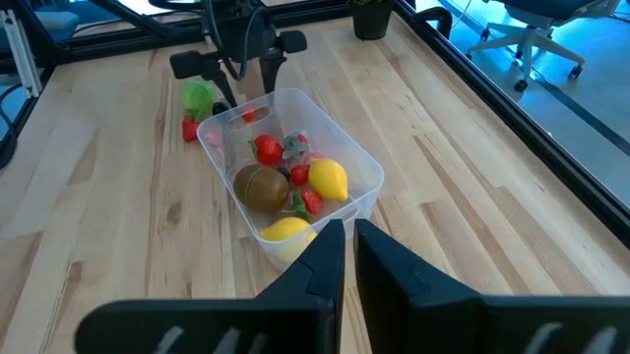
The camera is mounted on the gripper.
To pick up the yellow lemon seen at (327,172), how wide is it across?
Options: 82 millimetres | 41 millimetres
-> 41 millimetres
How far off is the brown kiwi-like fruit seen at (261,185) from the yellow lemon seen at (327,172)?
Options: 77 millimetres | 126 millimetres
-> 77 millimetres
